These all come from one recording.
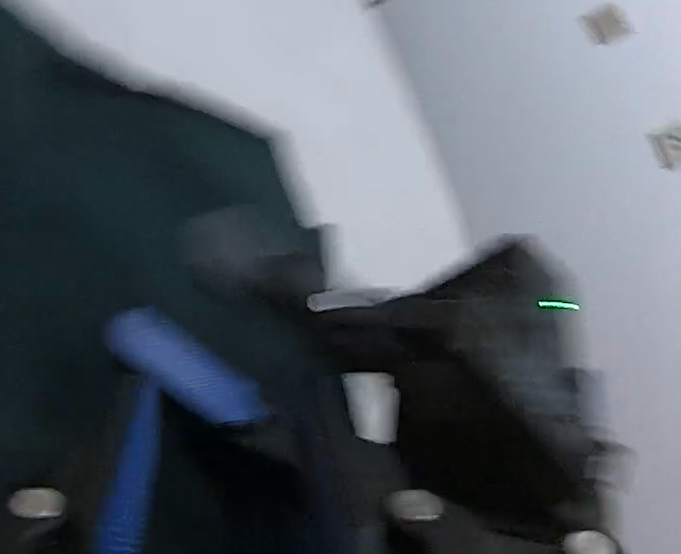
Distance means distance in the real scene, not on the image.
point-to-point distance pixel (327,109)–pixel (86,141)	292 mm.
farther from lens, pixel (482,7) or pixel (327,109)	Pixel (482,7).
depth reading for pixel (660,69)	1154 mm.
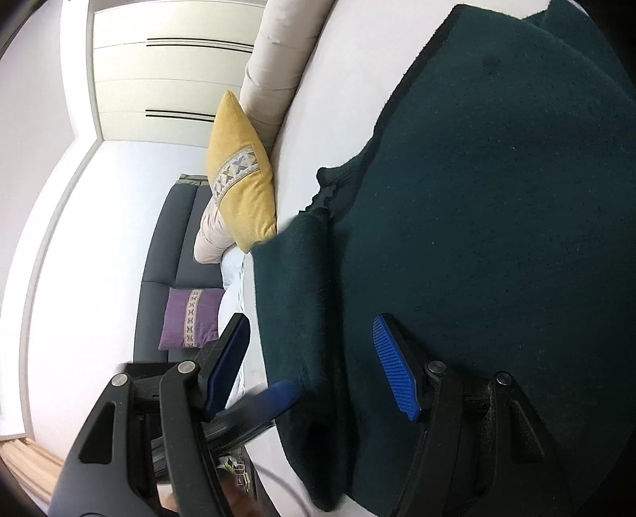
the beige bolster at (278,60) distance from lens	439 mm.
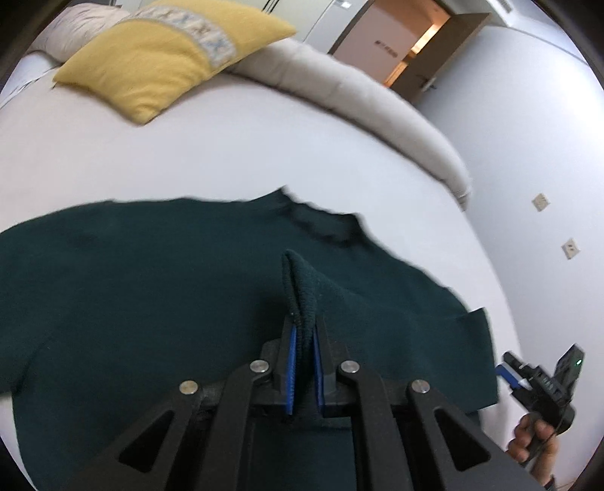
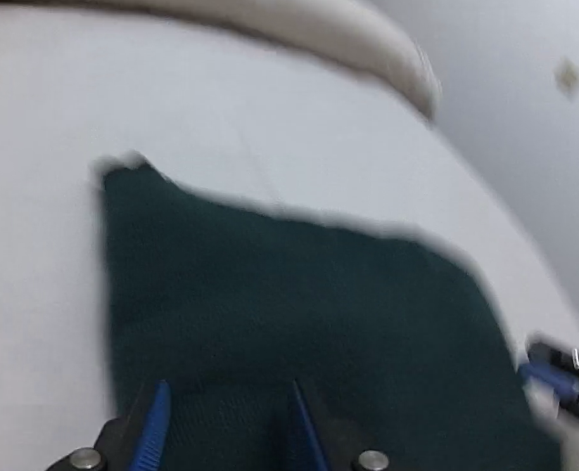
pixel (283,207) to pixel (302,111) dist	202 mm.
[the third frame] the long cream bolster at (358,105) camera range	492 mm.
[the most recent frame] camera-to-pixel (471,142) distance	1308 mm.
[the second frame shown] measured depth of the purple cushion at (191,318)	1219 mm.
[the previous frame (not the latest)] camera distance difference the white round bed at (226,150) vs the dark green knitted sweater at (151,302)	127 mm.
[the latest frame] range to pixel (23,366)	129 mm.
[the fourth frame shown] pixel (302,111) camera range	446 mm.
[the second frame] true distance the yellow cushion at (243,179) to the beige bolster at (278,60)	315 mm.
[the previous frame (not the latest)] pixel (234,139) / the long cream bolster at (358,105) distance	405 mm.
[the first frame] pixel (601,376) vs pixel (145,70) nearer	Pixel (145,70).
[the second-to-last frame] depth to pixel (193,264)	148 mm.
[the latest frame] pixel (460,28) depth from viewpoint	1287 mm.
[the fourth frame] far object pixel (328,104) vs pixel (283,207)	Pixel (328,104).
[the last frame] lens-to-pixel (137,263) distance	174 mm.
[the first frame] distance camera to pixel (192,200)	278 mm.
